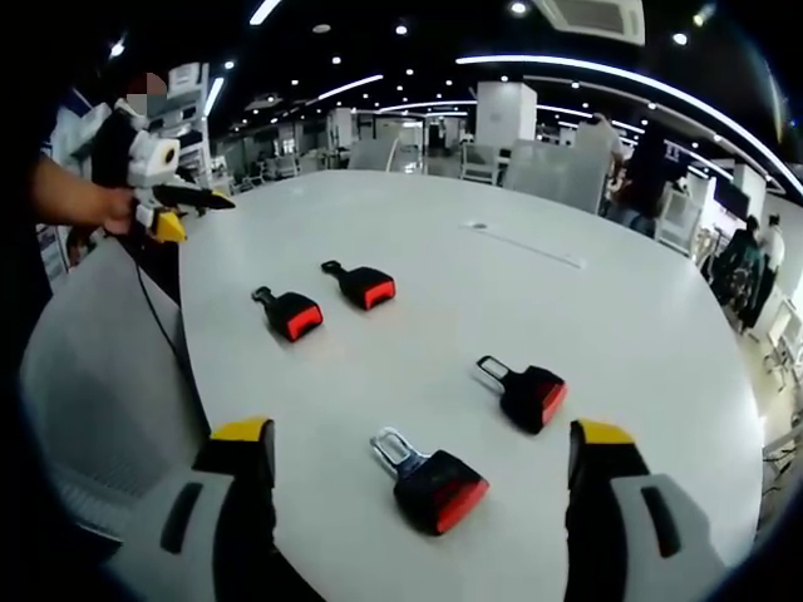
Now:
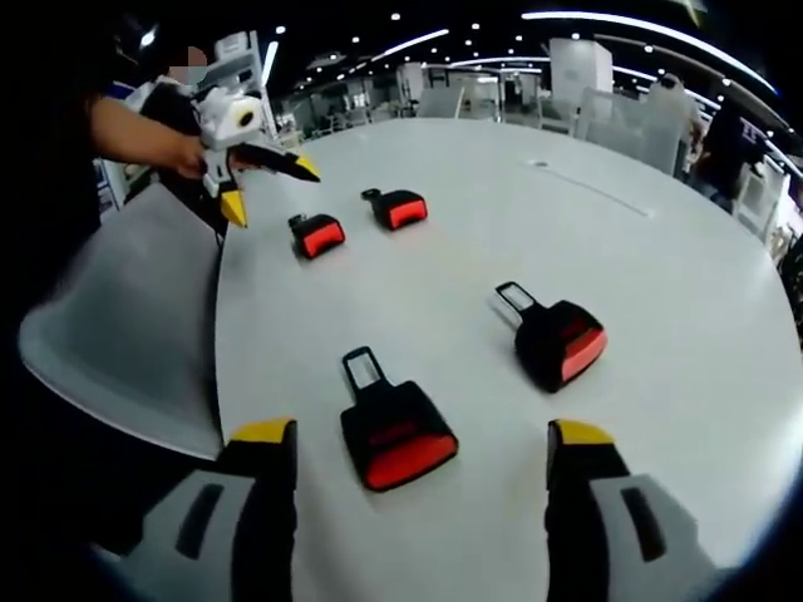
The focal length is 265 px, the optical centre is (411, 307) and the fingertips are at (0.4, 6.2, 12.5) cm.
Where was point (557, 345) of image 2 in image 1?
[536, 402]
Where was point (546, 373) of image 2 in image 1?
[531, 421]
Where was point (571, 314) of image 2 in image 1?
[540, 375]
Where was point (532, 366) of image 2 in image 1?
[517, 419]
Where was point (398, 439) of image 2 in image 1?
[450, 492]
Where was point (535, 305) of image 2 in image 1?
[510, 372]
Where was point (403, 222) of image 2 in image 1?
[375, 302]
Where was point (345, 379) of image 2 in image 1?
[379, 458]
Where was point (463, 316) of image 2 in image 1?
[453, 389]
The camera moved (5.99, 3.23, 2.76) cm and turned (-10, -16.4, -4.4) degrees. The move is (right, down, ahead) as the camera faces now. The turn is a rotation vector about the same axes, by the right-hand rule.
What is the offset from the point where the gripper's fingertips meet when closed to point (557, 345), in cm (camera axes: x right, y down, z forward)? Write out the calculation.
Same point in image 1: (536, 402)
Lens distortion: too large to triangulate
Depth by eye ≈ 13.2 cm
Right of the camera ≈ 8.2 cm
Down from the camera ≈ 2.1 cm
Offset = (right, down, depth) − fingertips = (8.2, 2.1, 13.2) − (0.4, 6.2, 12.5) = (7.8, -4.1, 0.7) cm
Between the fingers? no
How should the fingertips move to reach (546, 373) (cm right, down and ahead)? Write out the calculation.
Same point in image 1: (531, 421)
Lens distortion: too large to triangulate
Depth by eye ≈ 13.7 cm
Right of the camera ≈ 7.9 cm
Down from the camera ≈ 3.8 cm
Offset = (right, down, depth) − fingertips = (7.9, 3.8, 13.7) − (0.4, 6.2, 12.5) = (7.5, -2.4, 1.2) cm
Between the fingers? no
